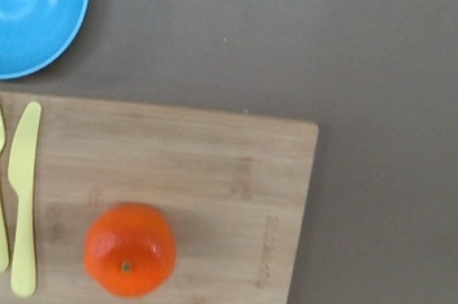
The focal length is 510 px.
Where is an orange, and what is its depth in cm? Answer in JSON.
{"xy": [129, 247], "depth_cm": 38.3}
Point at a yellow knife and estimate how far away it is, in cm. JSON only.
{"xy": [25, 142], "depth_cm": 41.8}
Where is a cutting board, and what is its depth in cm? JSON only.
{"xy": [227, 174], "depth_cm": 42.8}
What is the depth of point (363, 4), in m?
0.406
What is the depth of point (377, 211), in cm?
44.9
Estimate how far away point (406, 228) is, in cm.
45.3
